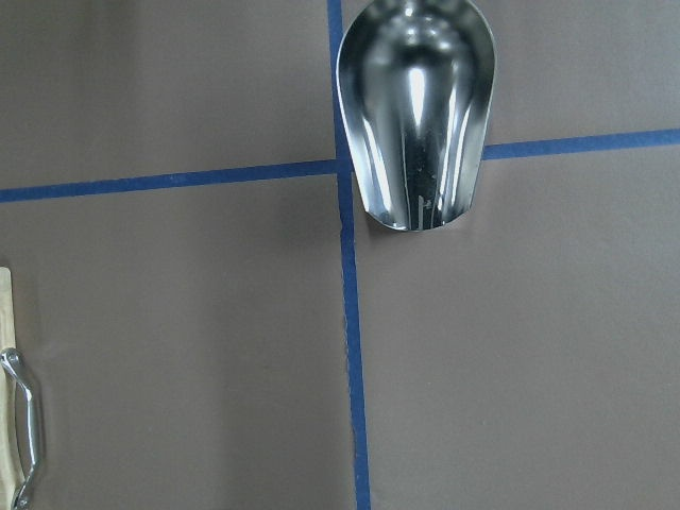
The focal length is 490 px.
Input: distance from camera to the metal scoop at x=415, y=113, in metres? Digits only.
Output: 0.31
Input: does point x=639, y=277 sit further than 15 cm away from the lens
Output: yes
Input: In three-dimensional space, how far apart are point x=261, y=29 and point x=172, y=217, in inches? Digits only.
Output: 6
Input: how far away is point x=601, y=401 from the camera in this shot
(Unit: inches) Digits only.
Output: 13
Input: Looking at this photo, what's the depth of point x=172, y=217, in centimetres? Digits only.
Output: 36
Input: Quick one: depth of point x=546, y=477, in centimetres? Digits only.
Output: 32
